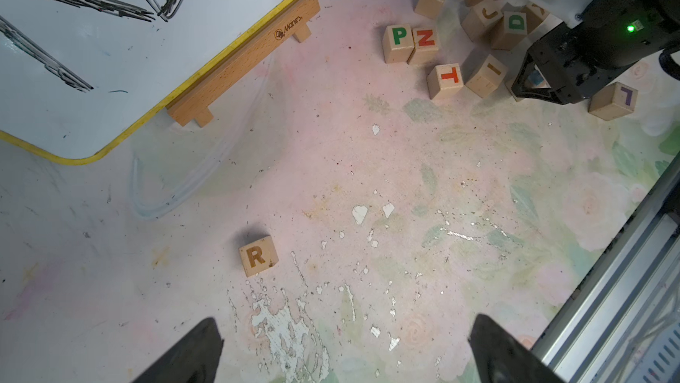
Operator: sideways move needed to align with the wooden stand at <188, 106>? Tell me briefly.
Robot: My estimate is 6.0 in to the left.
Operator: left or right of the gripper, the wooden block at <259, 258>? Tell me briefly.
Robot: Pretty sure it's left.
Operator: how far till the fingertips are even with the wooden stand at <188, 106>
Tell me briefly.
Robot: 7.5 in along the approach axis.
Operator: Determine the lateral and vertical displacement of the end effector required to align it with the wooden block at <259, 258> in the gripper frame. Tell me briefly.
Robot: Go 3.5 in to the left and 4.2 in down.
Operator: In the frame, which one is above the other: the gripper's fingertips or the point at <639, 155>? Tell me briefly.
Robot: The point at <639, 155> appears above the gripper's fingertips in the frame.
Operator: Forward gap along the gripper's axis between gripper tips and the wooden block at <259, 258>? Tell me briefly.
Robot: The wooden block at <259, 258> is 5.5 in ahead.
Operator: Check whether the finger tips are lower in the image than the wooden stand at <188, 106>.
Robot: Yes.
